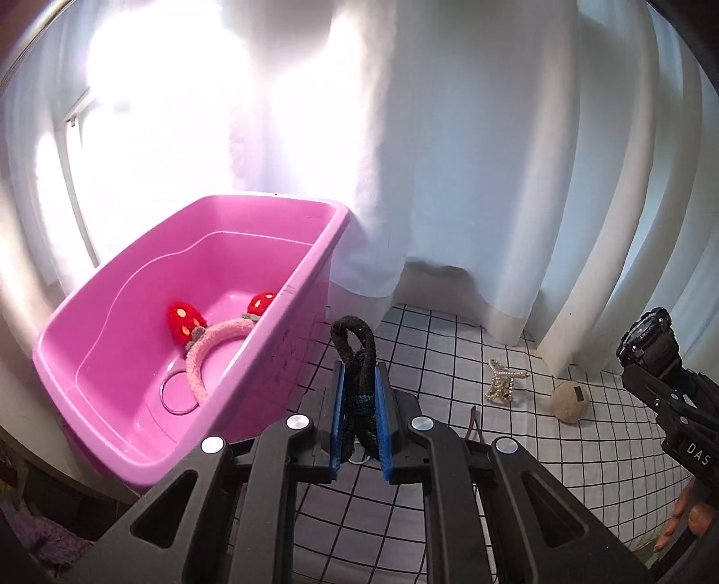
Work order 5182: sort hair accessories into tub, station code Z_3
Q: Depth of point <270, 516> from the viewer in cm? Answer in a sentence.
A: Point <270, 516> sits about 4.2 cm away.
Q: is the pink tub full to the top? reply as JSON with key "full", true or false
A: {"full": false}
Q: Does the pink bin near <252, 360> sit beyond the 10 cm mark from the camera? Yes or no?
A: Yes
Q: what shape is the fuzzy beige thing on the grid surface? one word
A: Round
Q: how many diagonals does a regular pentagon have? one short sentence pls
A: A regular pentagon has five diagonals.
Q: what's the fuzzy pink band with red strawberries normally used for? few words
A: worn on the head, holds hair back
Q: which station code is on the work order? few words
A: station code Z_3
